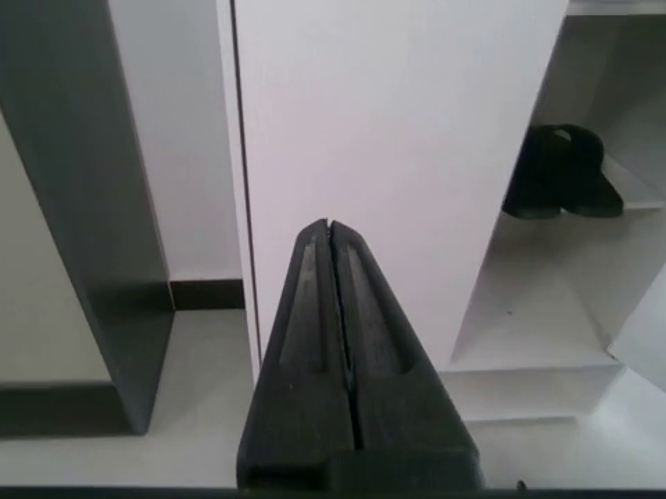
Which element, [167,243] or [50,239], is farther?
[167,243]

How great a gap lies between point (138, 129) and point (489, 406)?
0.628 m

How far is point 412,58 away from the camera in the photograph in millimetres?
346

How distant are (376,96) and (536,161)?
288 mm

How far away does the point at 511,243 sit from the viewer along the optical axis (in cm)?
78.4

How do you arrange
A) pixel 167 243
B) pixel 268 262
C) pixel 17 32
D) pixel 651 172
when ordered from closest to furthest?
pixel 17 32 → pixel 268 262 → pixel 651 172 → pixel 167 243

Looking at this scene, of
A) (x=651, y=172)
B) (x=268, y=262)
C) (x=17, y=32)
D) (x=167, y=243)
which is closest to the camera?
(x=17, y=32)

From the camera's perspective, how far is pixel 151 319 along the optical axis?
65.7 cm

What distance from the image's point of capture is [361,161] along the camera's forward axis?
1.287ft

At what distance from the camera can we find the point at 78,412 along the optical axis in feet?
1.895

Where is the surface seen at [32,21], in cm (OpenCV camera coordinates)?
(-24.8, -18.9, 35.4)

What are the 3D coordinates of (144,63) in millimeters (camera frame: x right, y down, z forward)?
(-239, -237, 559)

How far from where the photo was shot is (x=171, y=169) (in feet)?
2.122

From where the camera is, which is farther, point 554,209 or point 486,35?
point 554,209

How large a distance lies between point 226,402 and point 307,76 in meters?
0.497

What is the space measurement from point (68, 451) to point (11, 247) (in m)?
0.335

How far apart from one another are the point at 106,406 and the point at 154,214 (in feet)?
0.941

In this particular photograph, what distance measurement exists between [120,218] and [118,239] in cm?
2.6

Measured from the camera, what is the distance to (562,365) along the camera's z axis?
0.604 meters

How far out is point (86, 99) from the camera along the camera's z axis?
454mm

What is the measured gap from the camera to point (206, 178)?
2.165ft

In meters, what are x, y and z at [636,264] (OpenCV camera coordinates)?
(0.366, 0.018, 0.584)
